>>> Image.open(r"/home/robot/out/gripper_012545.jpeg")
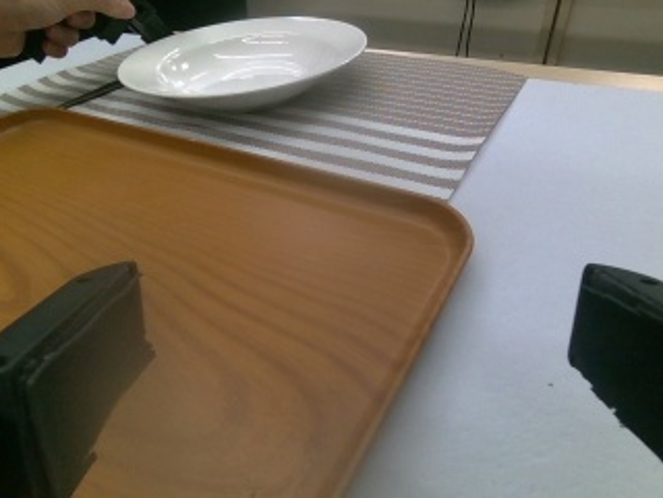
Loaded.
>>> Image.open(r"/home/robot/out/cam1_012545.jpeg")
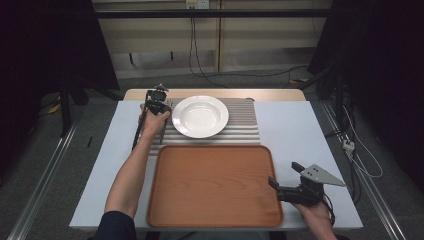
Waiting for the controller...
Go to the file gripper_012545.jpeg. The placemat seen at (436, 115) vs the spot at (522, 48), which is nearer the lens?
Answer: placemat seen at (436, 115)
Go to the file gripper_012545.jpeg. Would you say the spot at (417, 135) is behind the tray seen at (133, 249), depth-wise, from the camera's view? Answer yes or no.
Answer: Yes
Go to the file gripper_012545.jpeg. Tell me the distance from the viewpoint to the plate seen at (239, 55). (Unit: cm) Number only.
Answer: 43.9
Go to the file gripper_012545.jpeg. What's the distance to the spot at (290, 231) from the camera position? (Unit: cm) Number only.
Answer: 23.1
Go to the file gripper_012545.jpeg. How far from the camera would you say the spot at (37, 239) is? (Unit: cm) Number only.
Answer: 23.7
